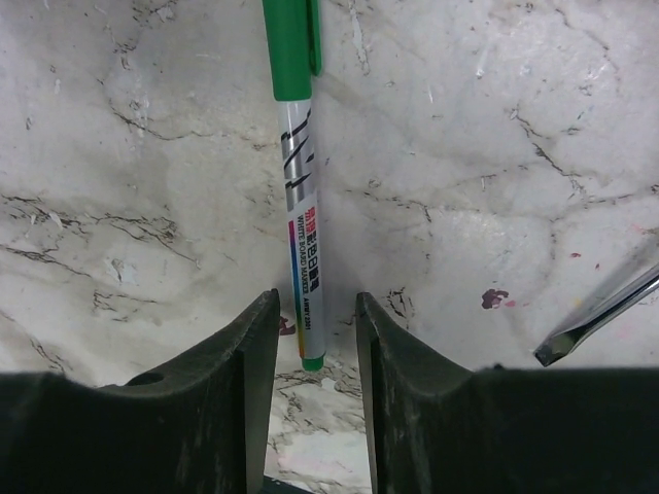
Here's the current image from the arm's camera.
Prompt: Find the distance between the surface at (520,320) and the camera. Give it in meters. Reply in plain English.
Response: The camera is 0.148m from the surface at (520,320).

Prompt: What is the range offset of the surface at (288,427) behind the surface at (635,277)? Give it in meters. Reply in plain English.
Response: About 0.050m further away.

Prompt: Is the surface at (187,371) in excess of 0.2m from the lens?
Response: Nope

